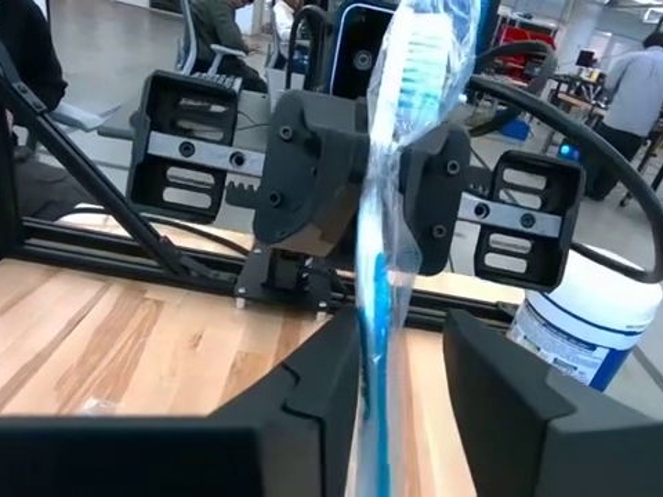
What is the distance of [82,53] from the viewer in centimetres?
430.5

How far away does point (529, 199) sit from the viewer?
0.192m

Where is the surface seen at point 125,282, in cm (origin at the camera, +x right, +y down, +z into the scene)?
(-26.8, 4.4, 59.9)

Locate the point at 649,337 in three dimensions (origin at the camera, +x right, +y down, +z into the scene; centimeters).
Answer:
(178.3, 49.9, 238.2)

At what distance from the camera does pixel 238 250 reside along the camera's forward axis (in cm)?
70.4

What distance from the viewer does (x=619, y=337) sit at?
0.372 m

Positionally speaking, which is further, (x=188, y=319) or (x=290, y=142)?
(x=188, y=319)

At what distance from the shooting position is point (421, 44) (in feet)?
0.374

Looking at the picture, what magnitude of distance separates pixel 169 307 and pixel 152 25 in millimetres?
5651

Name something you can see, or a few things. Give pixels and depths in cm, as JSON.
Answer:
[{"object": "handle", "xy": [370, 311], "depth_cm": 10.3}]

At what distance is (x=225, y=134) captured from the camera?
0.186m

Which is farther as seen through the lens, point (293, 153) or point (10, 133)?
point (10, 133)

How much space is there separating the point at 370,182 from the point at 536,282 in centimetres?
12.0

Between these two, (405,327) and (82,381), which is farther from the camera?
(405,327)

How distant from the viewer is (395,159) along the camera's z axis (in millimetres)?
106

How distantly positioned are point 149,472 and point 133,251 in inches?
25.85

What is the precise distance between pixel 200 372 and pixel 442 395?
0.276 m

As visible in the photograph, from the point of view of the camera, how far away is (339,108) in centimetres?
16.4
